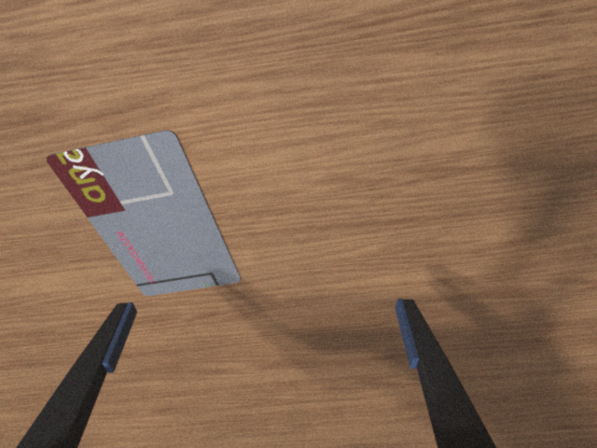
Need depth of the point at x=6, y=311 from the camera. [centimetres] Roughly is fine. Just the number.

20

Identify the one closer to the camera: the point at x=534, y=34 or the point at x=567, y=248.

point at x=534, y=34

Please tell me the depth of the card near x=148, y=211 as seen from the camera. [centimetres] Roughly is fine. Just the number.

16

